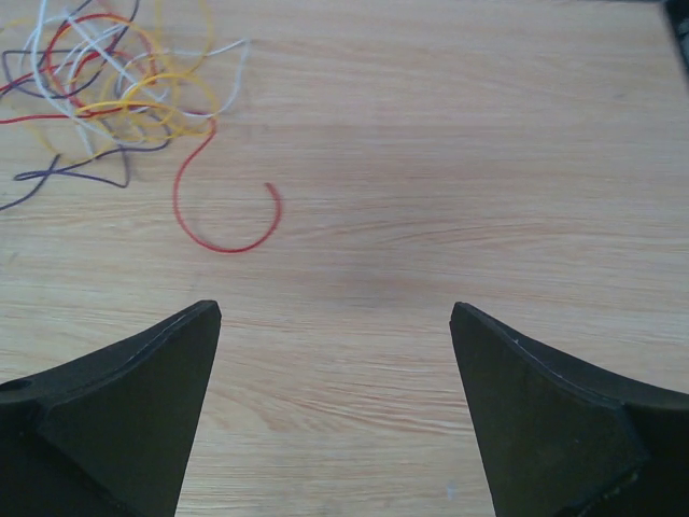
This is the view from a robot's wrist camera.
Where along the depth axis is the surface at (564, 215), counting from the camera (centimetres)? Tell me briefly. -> Approximately 30.7 cm.
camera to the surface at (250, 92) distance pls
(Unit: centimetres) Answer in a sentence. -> I'd estimate 33.1 cm.
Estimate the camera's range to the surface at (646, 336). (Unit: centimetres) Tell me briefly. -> 27.8 cm from the camera.
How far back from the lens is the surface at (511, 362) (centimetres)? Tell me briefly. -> Approximately 9.9 cm.
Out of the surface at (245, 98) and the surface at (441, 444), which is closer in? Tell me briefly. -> The surface at (441, 444), by the look of it.
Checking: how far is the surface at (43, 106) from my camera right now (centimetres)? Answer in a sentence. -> It's about 31.7 cm away.
